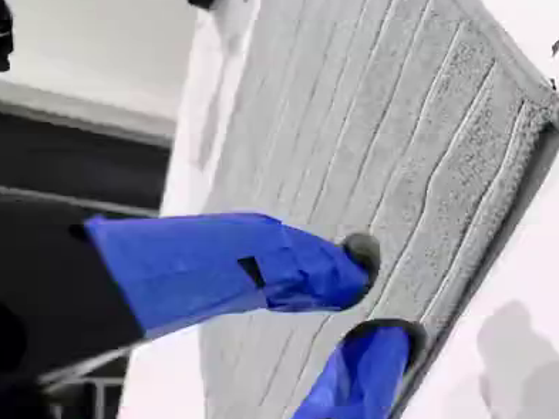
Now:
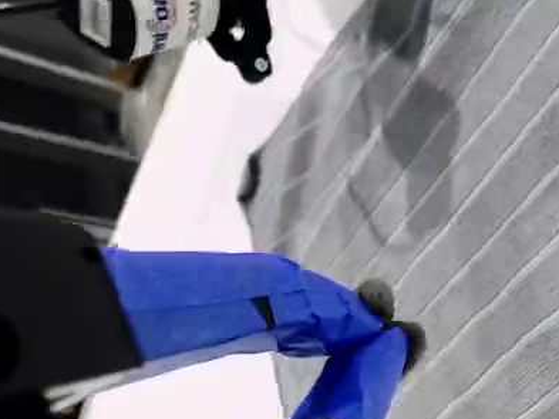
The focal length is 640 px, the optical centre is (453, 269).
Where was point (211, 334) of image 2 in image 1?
on the gripper
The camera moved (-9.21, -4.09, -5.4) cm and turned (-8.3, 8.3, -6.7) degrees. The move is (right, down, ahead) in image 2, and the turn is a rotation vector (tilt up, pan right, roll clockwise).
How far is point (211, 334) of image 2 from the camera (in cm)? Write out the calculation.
In image 1: it moves with the camera, so can't triangulate
Estimated depth ≈ 8.5 cm
